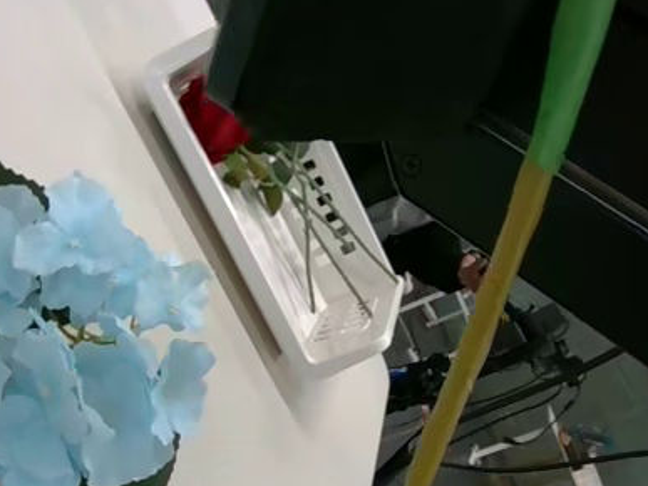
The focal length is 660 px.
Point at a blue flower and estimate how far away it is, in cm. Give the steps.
Location: (180, 391)
Endpoints: (167, 443), (191, 342)
Size in the image = sqrt((191 - 167)^2 + (443 - 342)^2) = 104 px
Physical size ≈ 5.5 cm
Depth = focal length * physical size / size in the image = 660 * 5.5 / 104 = 34.9 cm
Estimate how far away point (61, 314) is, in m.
0.342
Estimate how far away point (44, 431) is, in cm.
31.8
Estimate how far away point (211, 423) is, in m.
0.549
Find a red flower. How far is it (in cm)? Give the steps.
Location: (216, 131)
Endpoints: (187, 89), (232, 150)
Size in the image = sqrt((232 - 187)^2 + (150 - 89)^2) = 76 px
Physical size ≈ 7.6 cm
Depth = focal length * physical size / size in the image = 660 * 7.6 / 76 = 66.0 cm
